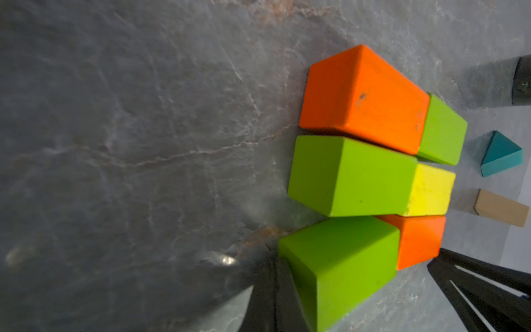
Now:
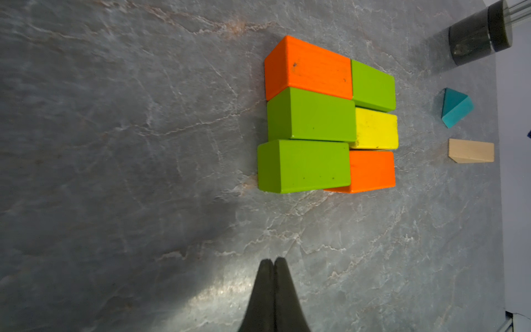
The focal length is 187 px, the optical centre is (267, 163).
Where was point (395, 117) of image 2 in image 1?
[454, 176]
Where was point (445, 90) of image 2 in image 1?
[494, 133]
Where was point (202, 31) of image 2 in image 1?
[225, 0]
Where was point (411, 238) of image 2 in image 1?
[415, 297]
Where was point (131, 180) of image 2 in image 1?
[65, 237]
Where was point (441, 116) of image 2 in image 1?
[481, 163]
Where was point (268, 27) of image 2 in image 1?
[324, 15]
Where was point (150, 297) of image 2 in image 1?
out of view
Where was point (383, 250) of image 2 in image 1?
[385, 311]
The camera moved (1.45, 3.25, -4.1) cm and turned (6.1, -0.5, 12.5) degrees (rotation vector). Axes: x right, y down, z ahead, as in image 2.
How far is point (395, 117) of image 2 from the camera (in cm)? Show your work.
In image 1: (454, 176)
Lens distortion: small
Without the rotation = (454, 176) rotated by (-6.1, 0.5, -12.5) degrees = (458, 155)
Shift in x = 458 - 395 = 63 px
Pixels from centre = 458 - 267 = 191 px
Depth = (focal length * move right - pixels from centre * move ahead) / shift = (187 * 1.45 - 191 * (-4.1)) / 63 = (271.15 - (-783.1)) / 63 = 1054.25 / 63 = 16.7 cm
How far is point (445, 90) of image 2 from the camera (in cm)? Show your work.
In image 1: (494, 133)
Lens distortion: small
Without the rotation = (494, 133) rotated by (-6.1, 0.5, -12.5) degrees = (483, 105)
Shift in x = 483 - 445 = 38 px
Pixels from centre = 483 - 267 = 216 px
Depth = (focal length * move right - pixels from centre * move ahead) / shift = (187 * 1.45 - 216 * (-4.1)) / 38 = (271.15 - (-885.6)) / 38 = 1156.75 / 38 = 30.4 cm
